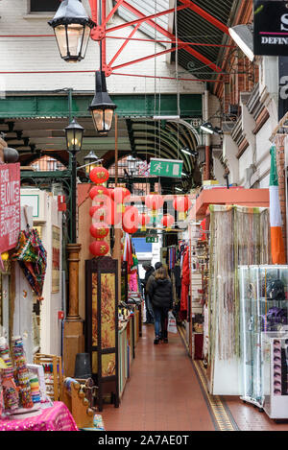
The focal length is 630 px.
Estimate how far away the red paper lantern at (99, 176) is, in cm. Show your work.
Opposite edges: (89, 175), (109, 175)
Physical span ≈ 30.6 cm
Span in pixels = 109 - 89 = 20 px
Distance = focal length * physical span / span in pixels = 630 * 30.6 / 20 = 963.9 cm
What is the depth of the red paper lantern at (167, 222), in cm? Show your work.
Opposite edges: (167, 214), (167, 228)
Physical span ≈ 34.4 cm
Span in pixels = 228 - 214 = 14 px
Distance = focal length * physical span / span in pixels = 630 * 34.4 / 14 = 1548.0 cm
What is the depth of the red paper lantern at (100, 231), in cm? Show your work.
Opposite edges: (89, 230), (109, 230)
Physical span ≈ 28.4 cm
Span in pixels = 109 - 89 = 20 px
Distance = focal length * physical span / span in pixels = 630 * 28.4 / 20 = 894.6 cm
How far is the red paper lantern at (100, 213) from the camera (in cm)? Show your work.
Opposite edges: (90, 215), (110, 215)
Physical span ≈ 29.5 cm
Span in pixels = 110 - 90 = 20 px
Distance = focal length * physical span / span in pixels = 630 * 29.5 / 20 = 929.2 cm
